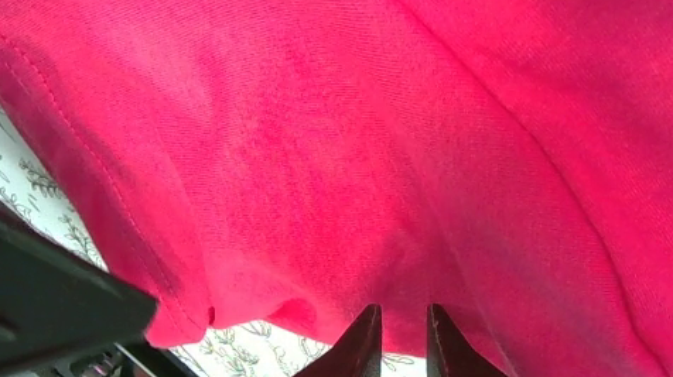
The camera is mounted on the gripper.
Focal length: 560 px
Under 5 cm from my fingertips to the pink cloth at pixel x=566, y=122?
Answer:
no
